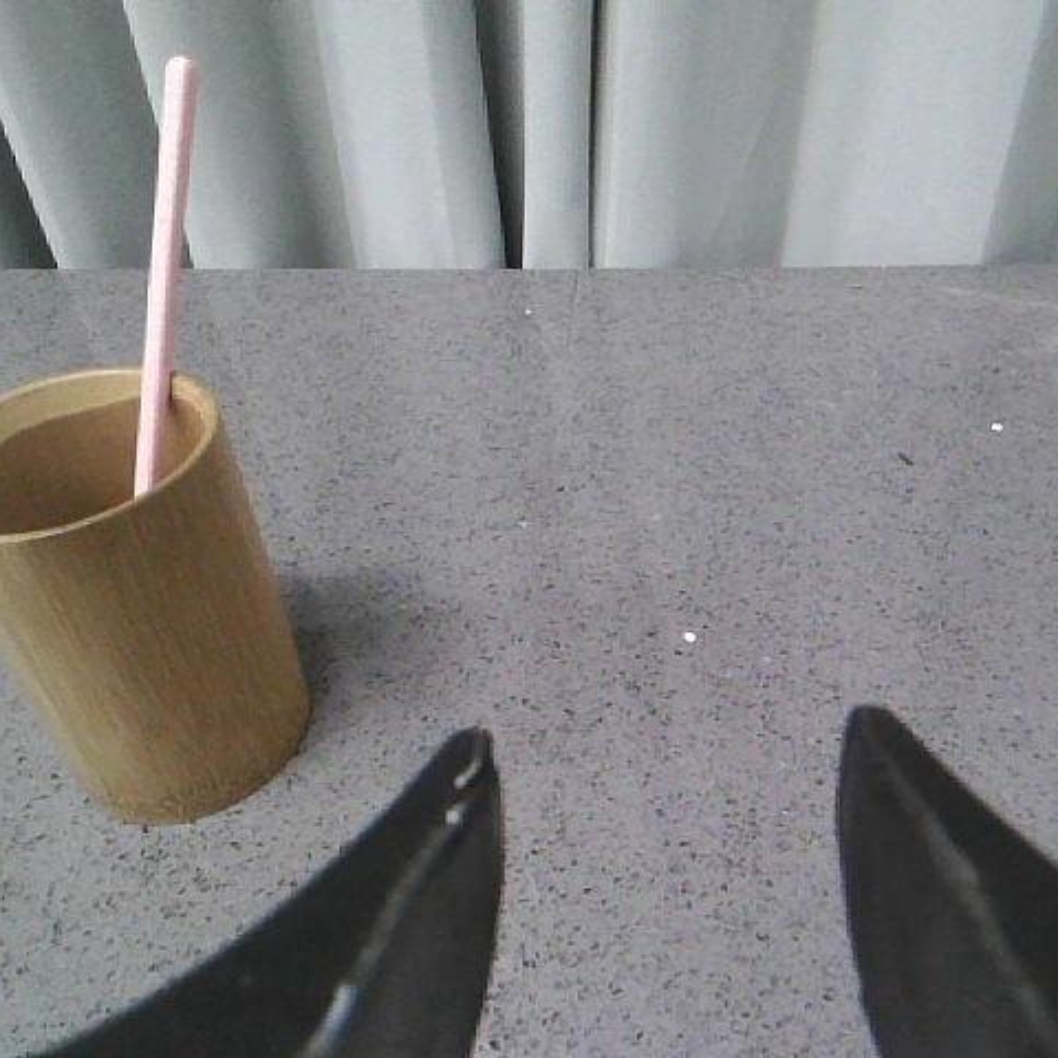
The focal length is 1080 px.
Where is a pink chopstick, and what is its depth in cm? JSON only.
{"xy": [179, 76], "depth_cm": 31.8}
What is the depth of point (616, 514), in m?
0.483
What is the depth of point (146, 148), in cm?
65.6
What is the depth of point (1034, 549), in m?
0.463
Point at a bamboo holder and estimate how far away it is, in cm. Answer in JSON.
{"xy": [131, 611], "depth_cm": 29.9}
